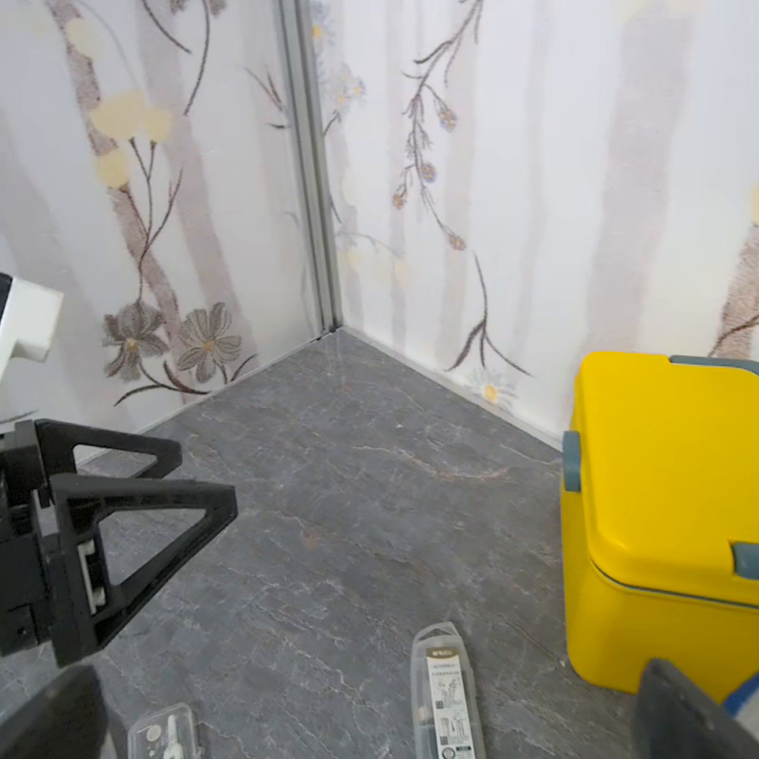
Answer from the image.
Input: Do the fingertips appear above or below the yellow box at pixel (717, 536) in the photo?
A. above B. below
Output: B.
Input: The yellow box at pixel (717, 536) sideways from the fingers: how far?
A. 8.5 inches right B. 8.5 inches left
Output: A.
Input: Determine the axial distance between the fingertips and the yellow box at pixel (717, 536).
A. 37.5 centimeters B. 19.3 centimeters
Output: B.
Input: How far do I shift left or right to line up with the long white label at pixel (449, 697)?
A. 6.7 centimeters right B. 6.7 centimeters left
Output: A.
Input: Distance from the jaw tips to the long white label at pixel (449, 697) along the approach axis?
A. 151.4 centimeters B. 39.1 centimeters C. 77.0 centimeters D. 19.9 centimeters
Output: D.
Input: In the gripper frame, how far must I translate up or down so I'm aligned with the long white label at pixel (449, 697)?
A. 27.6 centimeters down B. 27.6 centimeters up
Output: A.
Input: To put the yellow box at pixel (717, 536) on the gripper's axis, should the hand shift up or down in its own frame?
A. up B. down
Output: B.
